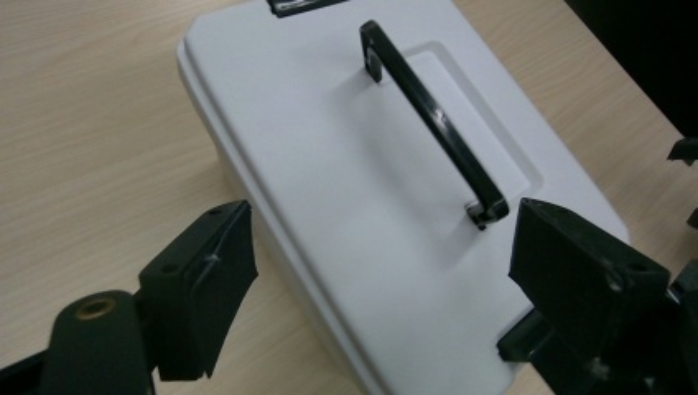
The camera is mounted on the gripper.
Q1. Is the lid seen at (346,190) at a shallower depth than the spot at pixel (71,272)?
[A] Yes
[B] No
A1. A

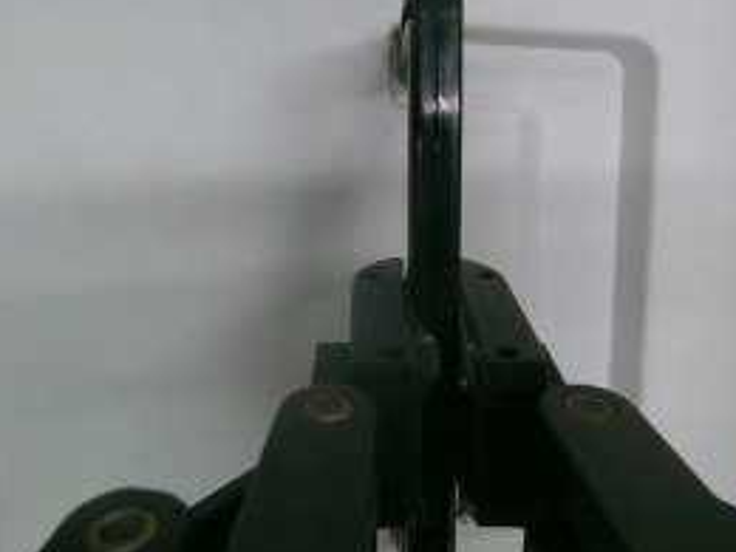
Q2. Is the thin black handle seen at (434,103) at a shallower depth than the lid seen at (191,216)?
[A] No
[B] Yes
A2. B

